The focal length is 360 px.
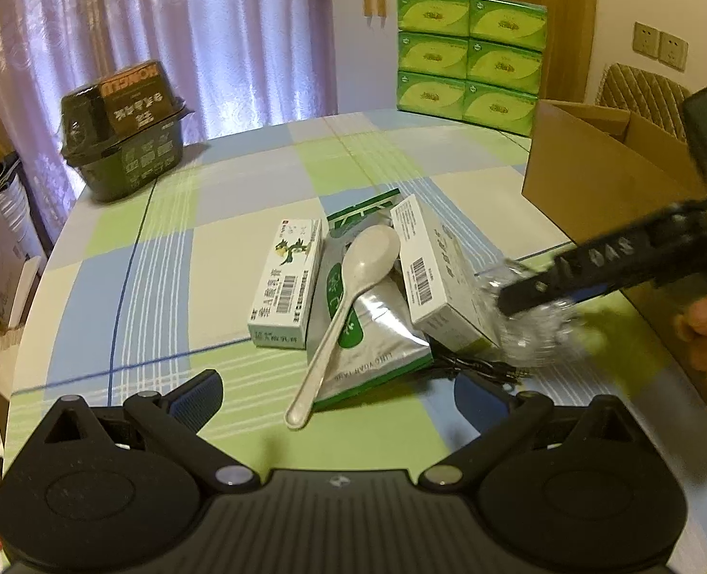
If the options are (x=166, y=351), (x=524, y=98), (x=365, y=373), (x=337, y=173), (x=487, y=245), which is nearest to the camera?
(x=365, y=373)

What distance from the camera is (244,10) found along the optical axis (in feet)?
3.256

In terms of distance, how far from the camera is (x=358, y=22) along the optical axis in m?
0.931

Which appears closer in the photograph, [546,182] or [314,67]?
[546,182]

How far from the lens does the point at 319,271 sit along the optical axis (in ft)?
0.882

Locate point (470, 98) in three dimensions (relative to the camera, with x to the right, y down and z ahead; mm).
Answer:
(212, -337, 553)

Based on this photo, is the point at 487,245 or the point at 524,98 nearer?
the point at 487,245

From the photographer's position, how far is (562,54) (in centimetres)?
67.7

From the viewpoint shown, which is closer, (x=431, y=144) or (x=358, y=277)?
(x=358, y=277)

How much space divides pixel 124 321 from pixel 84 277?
10.6 centimetres

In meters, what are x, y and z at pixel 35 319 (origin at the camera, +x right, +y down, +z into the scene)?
(-0.334, 0.034, 0.263)

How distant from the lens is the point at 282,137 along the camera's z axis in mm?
540

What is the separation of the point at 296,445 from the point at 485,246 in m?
0.251

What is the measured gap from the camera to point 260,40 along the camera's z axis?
1.101 m

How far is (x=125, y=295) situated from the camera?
290mm

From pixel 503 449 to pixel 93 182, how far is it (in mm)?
531

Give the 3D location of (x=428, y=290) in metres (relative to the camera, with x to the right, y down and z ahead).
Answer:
(0.045, 0.002, 0.212)

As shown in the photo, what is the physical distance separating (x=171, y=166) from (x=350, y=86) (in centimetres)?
94.3

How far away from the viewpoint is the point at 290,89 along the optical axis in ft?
4.217

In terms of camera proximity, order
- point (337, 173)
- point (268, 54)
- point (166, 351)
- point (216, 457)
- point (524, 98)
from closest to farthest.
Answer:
point (216, 457) → point (166, 351) → point (337, 173) → point (524, 98) → point (268, 54)

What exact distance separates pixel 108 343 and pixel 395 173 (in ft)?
1.242

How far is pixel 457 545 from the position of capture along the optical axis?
0.043 m

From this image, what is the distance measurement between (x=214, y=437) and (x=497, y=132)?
632mm
